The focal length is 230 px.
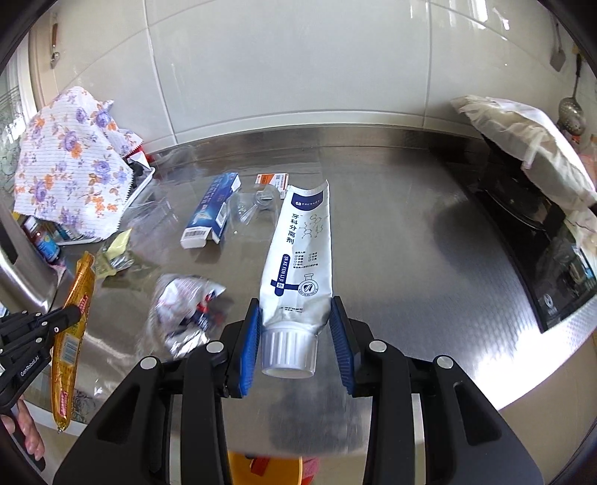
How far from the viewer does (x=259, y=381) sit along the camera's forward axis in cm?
17.0

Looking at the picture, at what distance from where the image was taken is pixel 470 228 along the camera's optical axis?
271mm

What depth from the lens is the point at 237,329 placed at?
0.09 metres

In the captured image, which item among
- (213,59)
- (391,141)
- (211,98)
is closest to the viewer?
(213,59)

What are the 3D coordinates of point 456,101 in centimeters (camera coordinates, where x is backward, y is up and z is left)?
(-27.4, 25.7, -28.0)

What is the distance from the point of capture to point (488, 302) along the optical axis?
0.19 m

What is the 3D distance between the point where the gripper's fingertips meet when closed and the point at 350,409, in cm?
10.5

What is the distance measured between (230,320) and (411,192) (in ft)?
1.05

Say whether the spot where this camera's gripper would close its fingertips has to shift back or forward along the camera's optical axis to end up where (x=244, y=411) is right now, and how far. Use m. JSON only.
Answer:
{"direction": "forward", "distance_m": 0.023}

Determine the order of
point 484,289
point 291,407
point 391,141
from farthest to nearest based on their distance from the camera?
point 391,141, point 484,289, point 291,407

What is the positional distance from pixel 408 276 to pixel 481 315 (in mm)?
102

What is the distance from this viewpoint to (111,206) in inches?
13.07

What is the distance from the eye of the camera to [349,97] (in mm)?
393

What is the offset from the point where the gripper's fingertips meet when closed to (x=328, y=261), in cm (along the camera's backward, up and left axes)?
(-0.5, 2.7, -1.7)

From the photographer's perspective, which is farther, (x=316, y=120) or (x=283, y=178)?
(x=316, y=120)

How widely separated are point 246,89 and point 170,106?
0.18m

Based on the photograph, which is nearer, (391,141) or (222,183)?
(222,183)

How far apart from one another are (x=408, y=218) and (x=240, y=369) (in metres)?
0.29

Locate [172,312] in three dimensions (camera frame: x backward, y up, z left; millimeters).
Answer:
(-172, -57, 109)

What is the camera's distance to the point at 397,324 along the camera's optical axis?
195 millimetres

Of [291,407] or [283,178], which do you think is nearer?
[291,407]

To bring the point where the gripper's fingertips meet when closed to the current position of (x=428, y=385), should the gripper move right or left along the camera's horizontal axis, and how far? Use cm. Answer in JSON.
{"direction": "right", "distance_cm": 4.4}

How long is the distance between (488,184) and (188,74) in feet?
2.11

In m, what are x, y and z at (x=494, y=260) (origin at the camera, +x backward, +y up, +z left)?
(-0.228, -0.019, -0.267)

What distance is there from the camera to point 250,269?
256 millimetres

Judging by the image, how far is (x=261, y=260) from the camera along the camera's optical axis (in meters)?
0.26
